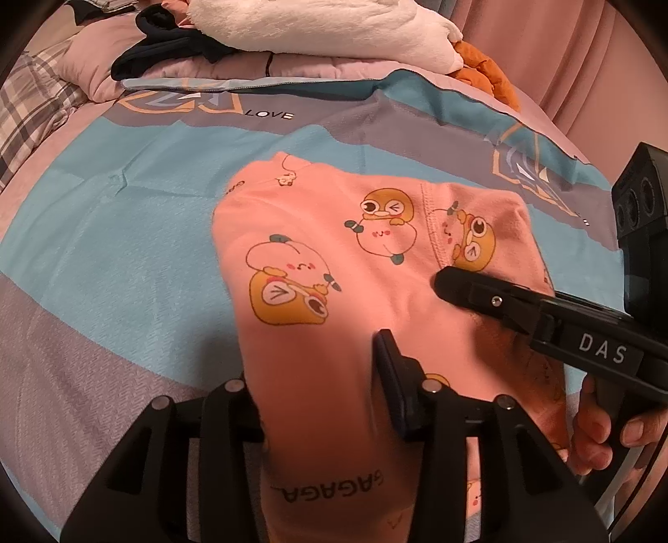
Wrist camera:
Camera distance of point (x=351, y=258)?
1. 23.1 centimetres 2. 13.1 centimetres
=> 2
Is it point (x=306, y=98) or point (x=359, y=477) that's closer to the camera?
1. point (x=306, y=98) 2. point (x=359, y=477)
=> 2
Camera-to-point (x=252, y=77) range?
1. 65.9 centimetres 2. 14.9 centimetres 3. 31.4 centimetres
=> 3
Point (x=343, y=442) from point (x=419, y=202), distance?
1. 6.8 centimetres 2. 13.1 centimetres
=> 2
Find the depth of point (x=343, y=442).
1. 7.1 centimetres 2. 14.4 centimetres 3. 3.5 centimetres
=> 1
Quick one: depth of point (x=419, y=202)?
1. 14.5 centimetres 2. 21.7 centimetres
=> 1
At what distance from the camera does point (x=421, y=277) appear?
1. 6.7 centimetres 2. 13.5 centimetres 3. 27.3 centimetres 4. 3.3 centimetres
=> 2
